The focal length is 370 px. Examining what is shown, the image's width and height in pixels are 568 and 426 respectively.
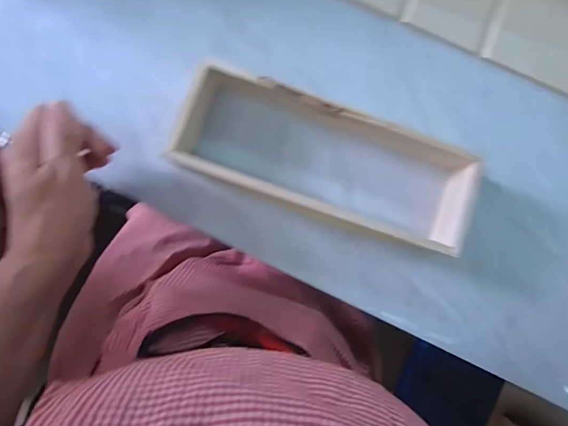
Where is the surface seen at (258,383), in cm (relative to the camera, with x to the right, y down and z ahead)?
(-1.2, 9.1, 21.0)

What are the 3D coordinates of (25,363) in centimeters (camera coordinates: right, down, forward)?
(-18.3, 10.6, 29.3)

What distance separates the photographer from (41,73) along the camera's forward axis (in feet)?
1.255

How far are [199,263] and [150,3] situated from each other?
286mm

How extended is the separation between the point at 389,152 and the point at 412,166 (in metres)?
0.027

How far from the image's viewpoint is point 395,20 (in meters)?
0.395

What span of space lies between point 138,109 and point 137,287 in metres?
0.186

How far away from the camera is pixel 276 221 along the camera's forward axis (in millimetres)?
375

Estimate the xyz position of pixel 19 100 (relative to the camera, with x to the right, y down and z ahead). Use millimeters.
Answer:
(-253, -111, 381)

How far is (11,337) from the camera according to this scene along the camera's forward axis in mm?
283

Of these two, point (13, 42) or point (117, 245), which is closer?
point (13, 42)

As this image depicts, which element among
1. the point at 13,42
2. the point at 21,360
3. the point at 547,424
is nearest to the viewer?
the point at 21,360

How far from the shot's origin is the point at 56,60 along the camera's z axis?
38.4cm

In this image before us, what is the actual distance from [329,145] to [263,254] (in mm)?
131

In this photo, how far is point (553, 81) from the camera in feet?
1.299

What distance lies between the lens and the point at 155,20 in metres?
0.396

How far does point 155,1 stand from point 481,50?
36.1cm

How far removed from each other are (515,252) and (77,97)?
48.5cm

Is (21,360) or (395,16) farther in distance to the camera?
(395,16)

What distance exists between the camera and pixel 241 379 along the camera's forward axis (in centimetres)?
21.1

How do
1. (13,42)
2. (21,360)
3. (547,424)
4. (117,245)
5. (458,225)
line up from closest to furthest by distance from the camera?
1. (21,360)
2. (458,225)
3. (13,42)
4. (117,245)
5. (547,424)

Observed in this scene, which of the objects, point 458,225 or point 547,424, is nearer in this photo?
point 458,225

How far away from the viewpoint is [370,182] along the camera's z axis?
15.18 inches
